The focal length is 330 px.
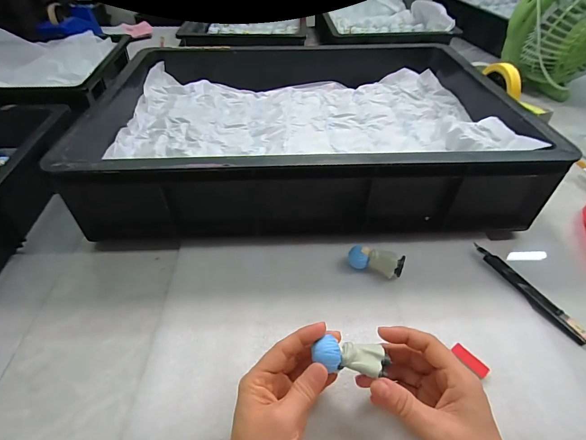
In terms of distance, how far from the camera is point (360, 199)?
1.289 feet

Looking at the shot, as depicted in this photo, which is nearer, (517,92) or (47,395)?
(47,395)

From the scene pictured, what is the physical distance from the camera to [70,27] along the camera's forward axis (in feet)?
2.63

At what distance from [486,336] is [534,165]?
19.7 centimetres

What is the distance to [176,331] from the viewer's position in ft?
1.14

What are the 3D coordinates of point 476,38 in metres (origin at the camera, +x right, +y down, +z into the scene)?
(0.547, -0.542, 1.004)

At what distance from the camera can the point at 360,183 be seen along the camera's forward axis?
0.38m

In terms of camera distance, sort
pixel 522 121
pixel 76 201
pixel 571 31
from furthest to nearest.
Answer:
1. pixel 571 31
2. pixel 522 121
3. pixel 76 201

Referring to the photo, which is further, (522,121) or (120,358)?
(522,121)

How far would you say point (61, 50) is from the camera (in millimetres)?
761

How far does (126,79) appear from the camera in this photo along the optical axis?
1.714ft

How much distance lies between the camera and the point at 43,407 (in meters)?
0.30

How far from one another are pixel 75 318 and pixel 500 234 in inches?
21.19

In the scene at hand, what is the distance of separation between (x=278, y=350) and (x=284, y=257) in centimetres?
15.4

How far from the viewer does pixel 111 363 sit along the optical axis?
1.064 feet

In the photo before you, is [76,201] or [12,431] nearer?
[12,431]

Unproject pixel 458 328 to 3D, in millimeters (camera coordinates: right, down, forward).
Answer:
(171, 113, 349)

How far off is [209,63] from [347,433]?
2.121ft

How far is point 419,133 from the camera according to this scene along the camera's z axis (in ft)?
1.72

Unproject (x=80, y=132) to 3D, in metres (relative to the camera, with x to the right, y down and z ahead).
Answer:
(-0.260, -0.107, 0.400)

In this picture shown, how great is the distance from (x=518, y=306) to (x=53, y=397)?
478 millimetres

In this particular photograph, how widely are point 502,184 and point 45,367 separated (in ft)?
1.75

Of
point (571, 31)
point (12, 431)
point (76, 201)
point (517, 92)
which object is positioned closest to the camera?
point (12, 431)
